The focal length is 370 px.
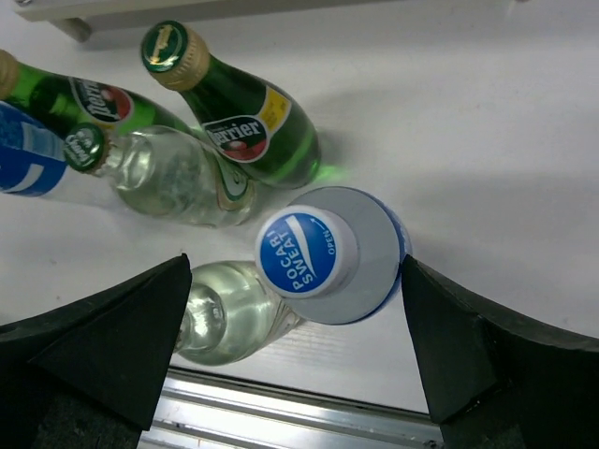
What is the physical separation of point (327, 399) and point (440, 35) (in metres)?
0.324

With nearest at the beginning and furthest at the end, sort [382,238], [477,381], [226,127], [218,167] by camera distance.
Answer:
[477,381] → [382,238] → [226,127] → [218,167]

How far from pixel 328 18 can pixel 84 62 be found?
0.947ft

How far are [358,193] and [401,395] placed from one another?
20.8 cm

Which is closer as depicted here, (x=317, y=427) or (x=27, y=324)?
(x=27, y=324)

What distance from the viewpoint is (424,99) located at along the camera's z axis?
0.310 m

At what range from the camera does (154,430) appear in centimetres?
34.4

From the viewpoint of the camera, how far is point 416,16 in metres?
0.319

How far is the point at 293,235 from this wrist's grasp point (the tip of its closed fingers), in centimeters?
3.6

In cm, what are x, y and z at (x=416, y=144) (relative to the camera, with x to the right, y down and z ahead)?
(9.1, -6.6, 30.8)

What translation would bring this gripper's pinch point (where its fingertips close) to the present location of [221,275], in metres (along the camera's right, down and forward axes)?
(-0.043, 0.011, 0.056)

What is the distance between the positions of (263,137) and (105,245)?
0.852ft

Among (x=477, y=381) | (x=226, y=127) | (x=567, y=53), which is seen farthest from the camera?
(x=567, y=53)

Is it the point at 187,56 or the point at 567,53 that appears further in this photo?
the point at 567,53

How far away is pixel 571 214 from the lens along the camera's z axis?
0.272m

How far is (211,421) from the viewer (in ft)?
1.084

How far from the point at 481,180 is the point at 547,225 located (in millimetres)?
58

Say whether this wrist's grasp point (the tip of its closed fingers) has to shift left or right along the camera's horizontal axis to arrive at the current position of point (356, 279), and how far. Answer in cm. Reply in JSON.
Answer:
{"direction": "right", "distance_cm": 2.4}

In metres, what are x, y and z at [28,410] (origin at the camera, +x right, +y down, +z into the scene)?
(-0.051, 0.034, 0.067)

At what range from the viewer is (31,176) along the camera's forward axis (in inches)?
10.27

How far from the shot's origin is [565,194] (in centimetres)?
27.5

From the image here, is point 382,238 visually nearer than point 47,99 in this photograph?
Yes

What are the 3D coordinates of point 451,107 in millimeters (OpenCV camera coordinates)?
(120, -96, 304)

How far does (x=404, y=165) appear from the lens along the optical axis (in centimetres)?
30.9

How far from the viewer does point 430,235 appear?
298 mm

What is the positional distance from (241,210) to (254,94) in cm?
11.5

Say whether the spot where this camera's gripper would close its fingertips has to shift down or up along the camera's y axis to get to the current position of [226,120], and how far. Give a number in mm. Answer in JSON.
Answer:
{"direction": "up", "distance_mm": 75}
